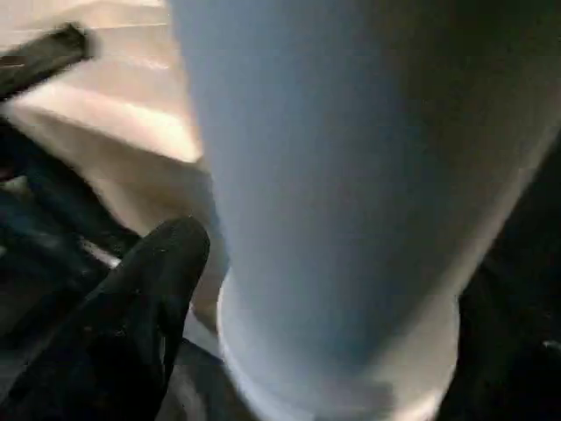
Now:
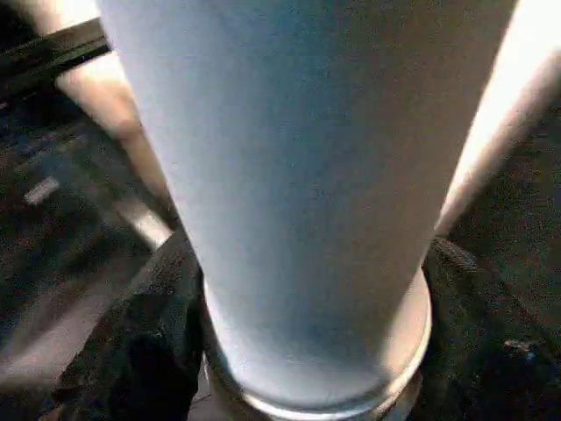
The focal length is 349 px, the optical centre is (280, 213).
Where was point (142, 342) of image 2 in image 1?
on the gripper
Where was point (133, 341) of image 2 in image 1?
on the gripper
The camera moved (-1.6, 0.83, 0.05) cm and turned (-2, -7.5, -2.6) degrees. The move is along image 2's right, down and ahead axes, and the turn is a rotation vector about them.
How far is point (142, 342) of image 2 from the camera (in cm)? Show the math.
Match in image 1: it moves with the camera, so can't triangulate
Depth by eye ≈ 6.2 cm
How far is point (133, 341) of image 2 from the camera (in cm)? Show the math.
Match in image 1: it moves with the camera, so can't triangulate
Depth by eye ≈ 6.1 cm
